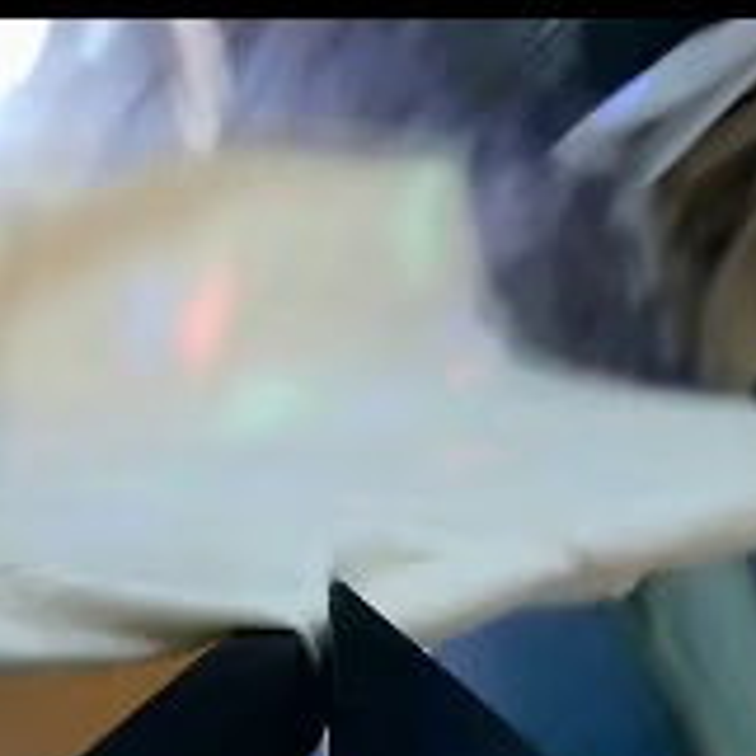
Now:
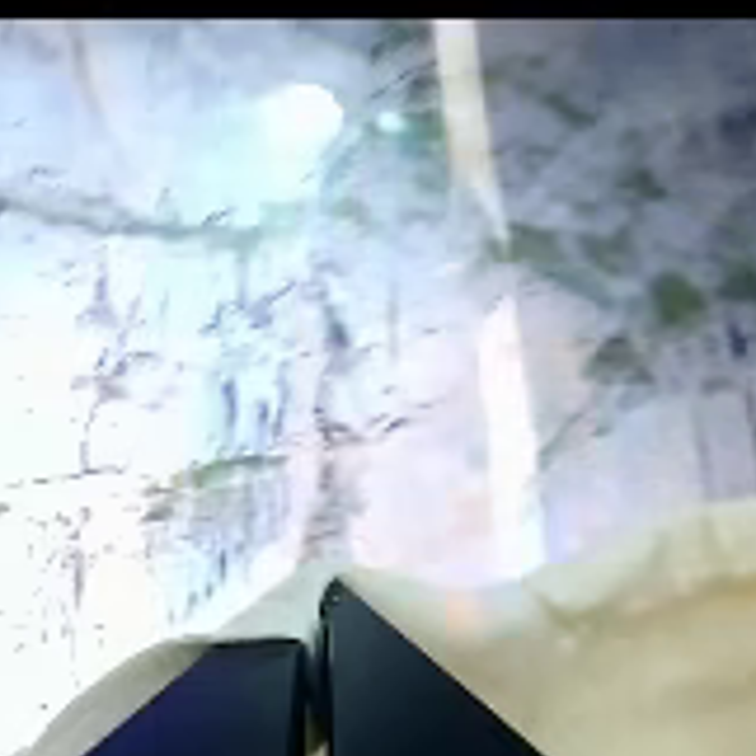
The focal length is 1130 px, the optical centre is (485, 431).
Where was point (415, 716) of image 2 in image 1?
on the gripper
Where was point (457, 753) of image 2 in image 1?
on the gripper
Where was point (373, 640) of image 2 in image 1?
on the gripper
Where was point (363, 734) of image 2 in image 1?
on the gripper
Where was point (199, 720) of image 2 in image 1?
on the gripper
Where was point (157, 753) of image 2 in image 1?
on the gripper
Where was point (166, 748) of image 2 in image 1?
on the gripper
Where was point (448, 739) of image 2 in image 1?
on the gripper
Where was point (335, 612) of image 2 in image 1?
on the gripper
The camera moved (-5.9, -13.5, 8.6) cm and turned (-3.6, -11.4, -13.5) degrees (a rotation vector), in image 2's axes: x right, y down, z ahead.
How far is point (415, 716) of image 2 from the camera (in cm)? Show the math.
Same point in image 1: it moves with the camera, so can't triangulate
Estimated depth ≈ 11.6 cm
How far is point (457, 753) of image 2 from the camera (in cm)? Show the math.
Same point in image 1: it moves with the camera, so can't triangulate
Estimated depth ≈ 10.8 cm
